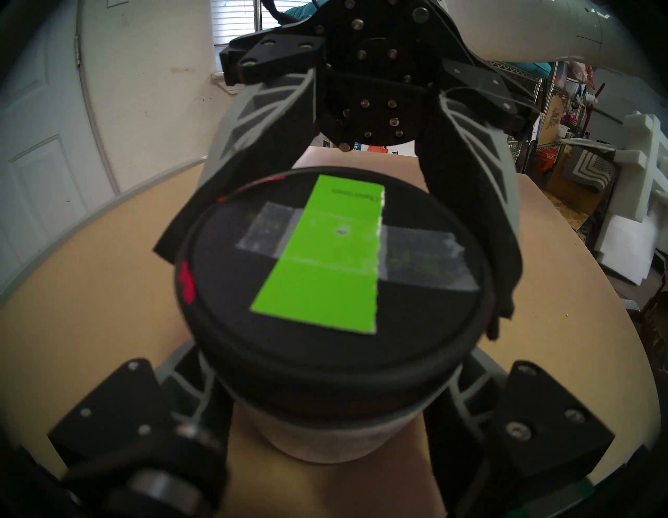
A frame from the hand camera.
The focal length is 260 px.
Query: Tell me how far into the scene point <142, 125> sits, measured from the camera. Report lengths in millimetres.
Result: 686
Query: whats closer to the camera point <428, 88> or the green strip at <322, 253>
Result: green strip at <322, 253>
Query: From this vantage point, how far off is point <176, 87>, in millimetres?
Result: 683
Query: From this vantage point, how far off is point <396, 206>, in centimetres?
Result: 7.2
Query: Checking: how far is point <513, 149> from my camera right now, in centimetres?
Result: 114.5
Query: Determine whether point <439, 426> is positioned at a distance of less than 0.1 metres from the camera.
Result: Yep.
